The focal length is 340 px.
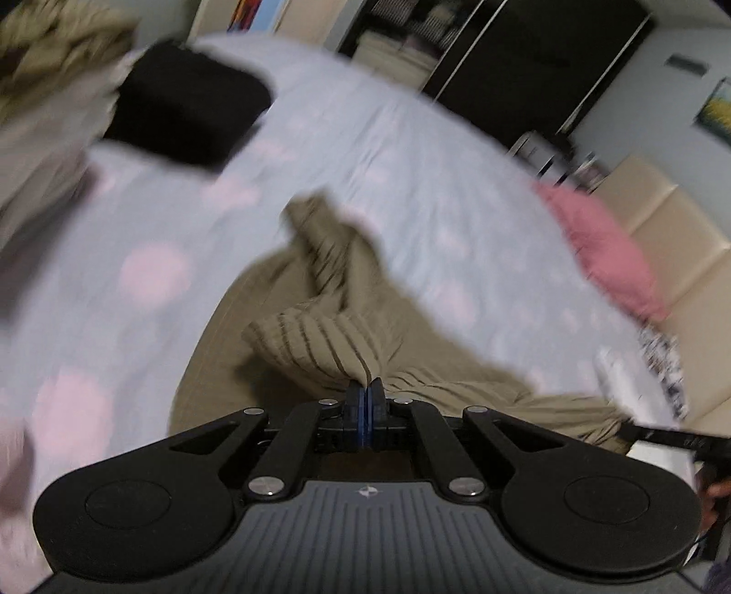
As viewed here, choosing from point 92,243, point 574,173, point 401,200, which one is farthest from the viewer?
point 574,173

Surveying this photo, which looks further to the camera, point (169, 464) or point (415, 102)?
point (415, 102)

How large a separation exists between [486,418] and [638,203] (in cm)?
179.1

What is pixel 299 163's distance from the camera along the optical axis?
1.582ft

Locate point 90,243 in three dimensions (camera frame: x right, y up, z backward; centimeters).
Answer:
(-26.3, 5.8, -24.4)

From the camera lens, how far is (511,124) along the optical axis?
6.805 feet

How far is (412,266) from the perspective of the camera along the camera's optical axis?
0.449 m

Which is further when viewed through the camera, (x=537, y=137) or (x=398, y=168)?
(x=537, y=137)

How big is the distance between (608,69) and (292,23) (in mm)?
2814

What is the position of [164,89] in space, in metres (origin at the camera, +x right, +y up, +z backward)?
(-0.240, 0.256, -0.292)

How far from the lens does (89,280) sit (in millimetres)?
226

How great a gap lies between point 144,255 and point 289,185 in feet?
0.737

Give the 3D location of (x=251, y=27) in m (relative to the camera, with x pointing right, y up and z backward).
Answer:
(-1.183, 2.838, -2.486)

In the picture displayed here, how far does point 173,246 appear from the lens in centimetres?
29.1

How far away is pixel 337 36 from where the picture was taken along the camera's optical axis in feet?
5.910

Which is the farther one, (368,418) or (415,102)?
(415,102)

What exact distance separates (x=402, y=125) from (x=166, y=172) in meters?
0.718

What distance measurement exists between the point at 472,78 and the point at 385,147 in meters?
1.865

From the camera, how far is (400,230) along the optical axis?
49.3 centimetres

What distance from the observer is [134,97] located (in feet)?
0.910

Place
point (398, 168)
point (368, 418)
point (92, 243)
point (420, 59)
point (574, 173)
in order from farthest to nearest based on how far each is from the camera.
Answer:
point (420, 59) → point (574, 173) → point (398, 168) → point (92, 243) → point (368, 418)

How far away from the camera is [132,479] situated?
5.2cm

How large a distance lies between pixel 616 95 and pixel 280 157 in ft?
8.381
